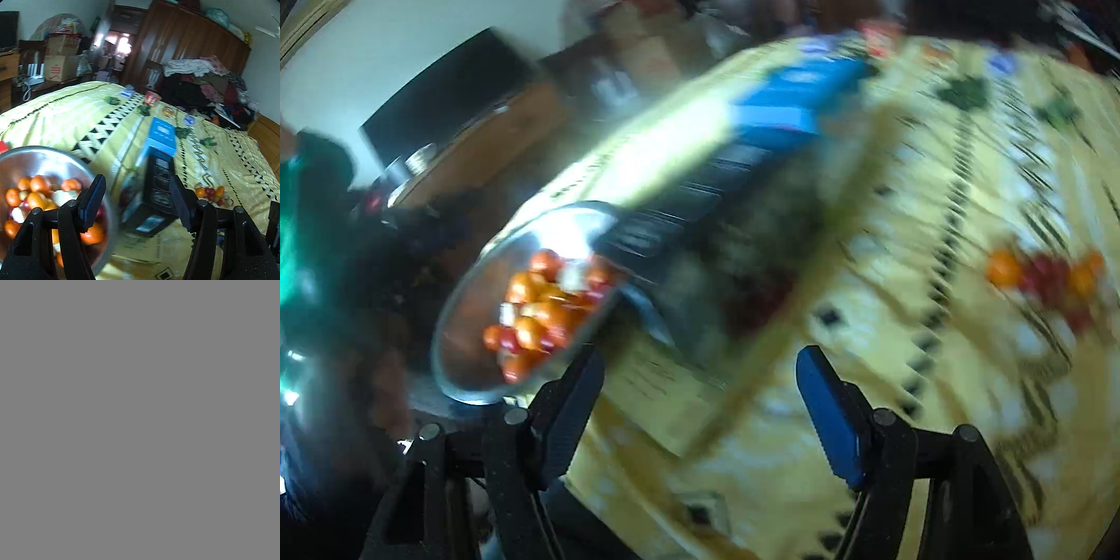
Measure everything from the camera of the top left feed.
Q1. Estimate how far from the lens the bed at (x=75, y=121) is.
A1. Roughly 52.6 cm.

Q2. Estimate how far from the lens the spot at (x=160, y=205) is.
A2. Roughly 18.6 cm.

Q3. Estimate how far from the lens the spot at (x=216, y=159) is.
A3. Roughly 73.3 cm.

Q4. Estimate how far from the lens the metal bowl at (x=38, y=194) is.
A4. Roughly 17.0 cm.

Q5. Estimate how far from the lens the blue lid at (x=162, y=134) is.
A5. Roughly 38.1 cm.

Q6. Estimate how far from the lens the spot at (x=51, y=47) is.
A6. Roughly 104.0 cm.

